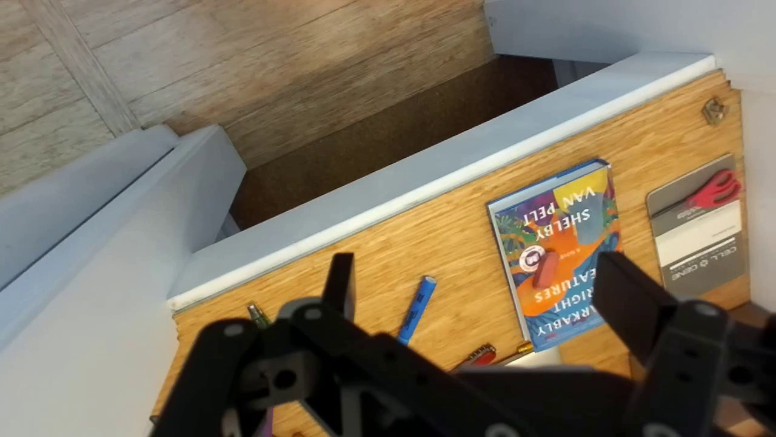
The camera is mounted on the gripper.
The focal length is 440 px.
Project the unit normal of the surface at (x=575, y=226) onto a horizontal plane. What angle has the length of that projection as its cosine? about 88 degrees
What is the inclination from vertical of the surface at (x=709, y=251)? about 90 degrees
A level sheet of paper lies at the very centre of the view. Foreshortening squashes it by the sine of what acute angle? about 68 degrees
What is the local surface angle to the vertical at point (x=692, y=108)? about 90 degrees
